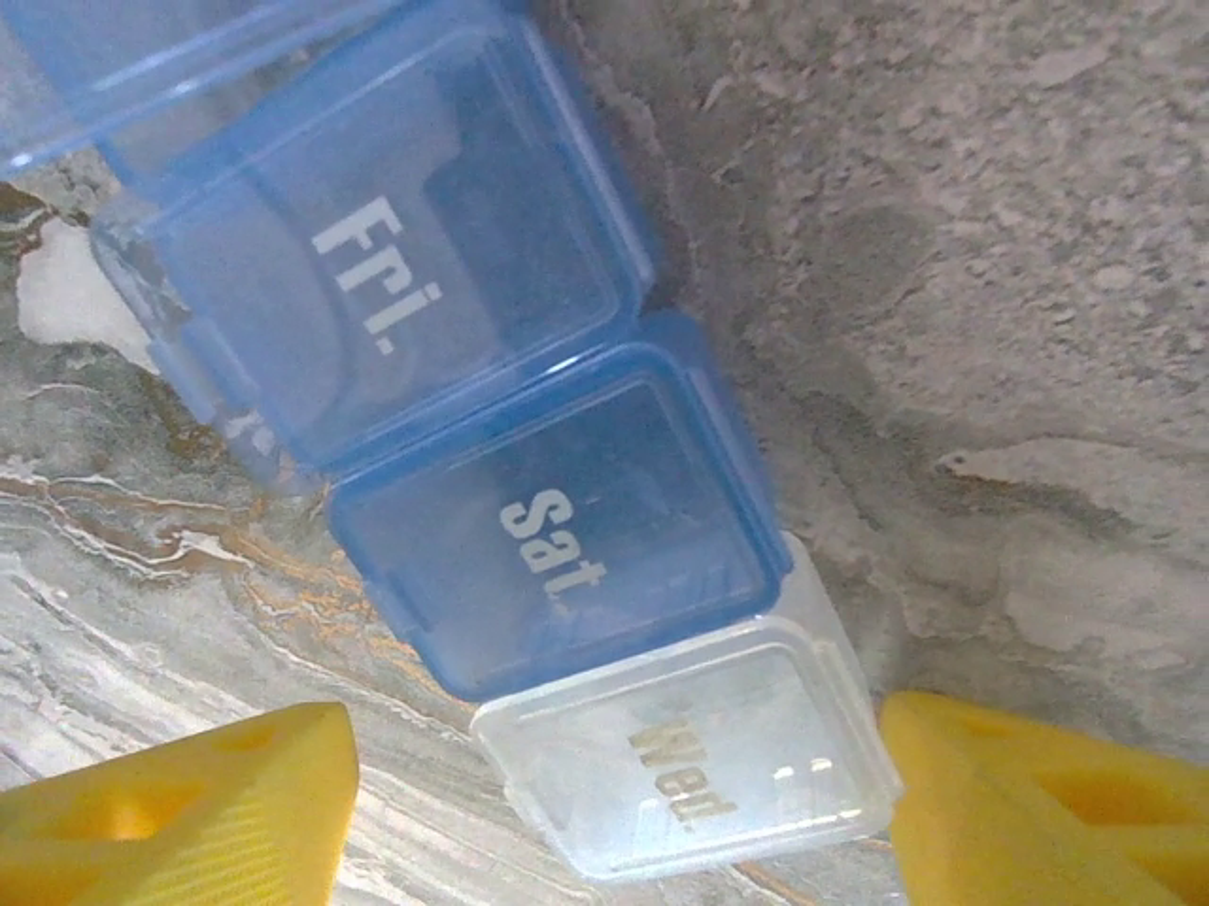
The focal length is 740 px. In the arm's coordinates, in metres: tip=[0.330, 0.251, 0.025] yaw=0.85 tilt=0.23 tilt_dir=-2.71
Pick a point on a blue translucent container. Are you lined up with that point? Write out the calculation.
Blue translucent container: pixel (580, 527)
Spot straight below the gripper: (615, 732)
Offset right in the picture ≈ 0.000 m
Offset up in the picture ≈ 0.035 m
Picture right, in the arm's axes = (cos(yaw), sin(yaw)) = (cos(0.85), sin(0.85)) = (0.660, 0.751)
Picture up, in the arm's axes = (-sin(yaw), cos(yaw)) = (-0.751, 0.660)
Move = offset right · picture right + offset up · picture up = 0.000 · (0.660, 0.751) + 0.035 · (-0.751, 0.660) = (-0.026, 0.023) m
Target = tip + move = (0.330, 0.251) + (-0.026, 0.023) = (0.304, 0.274) m
Length of the move = √((-0.026)² + 0.023²) = 0.035 m
Lined up (within 0.02 m)? 0.035 ≥ 0.02, so no
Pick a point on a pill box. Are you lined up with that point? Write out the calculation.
Pill box: pixel (724, 746)
Spot straight below the gripper: (615, 732)
Offset right in the picture ≈ 0.015 m
Offset up in the picture ≈ 0.006 m
Picture right, in the arm's axes = (cos(yaw), sin(yaw)) = (cos(0.85), sin(0.85)) = (0.660, 0.751)
Picture up, in the arm's axes = (-sin(yaw), cos(yaw)) = (-0.751, 0.660)
Move = offset right · picture right + offset up · picture up = 0.015 · (0.660, 0.751) + 0.006 · (-0.751, 0.660) = (0.005, 0.015) m
Target = tip + move = (0.330, 0.251) + (0.005, 0.015) = (0.335, 0.266) m
Length of the move = √(0.005² + 0.015²) = 0.016 m
Lined up (within 0.02 m)? 0.016 < 0.02, so yes
